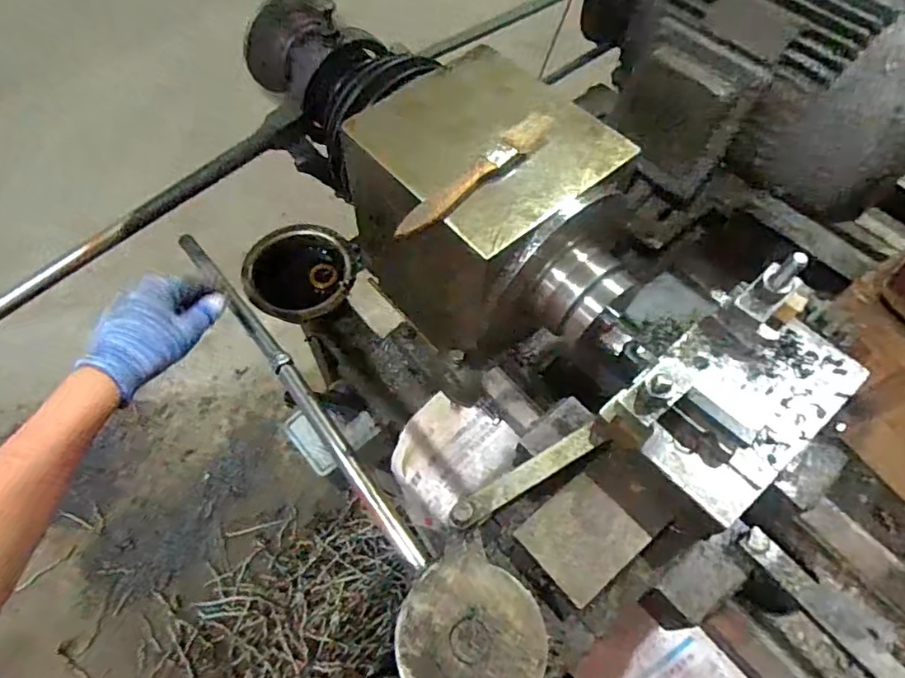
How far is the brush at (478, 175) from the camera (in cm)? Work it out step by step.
Edges: (395, 238), (551, 116)
True size parallel to the image plane ~ 13.8 cm
Size in pixels = sqrt((551 - 395)**2 + (238 - 116)**2) = 198 px
Focal length ~ 570 px
Distance from the camera = focal length * true size / size in pixels = 570 * 13.8 / 198 = 39.7 cm
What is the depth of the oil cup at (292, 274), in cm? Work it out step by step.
Edges: (241, 270), (358, 270)
True size parallel to the image plane ~ 13.9 cm
Size in pixels = 358 - 241 = 117 px
Distance from the camera = focal length * true size / size in pixels = 570 * 13.9 / 117 = 67.7 cm
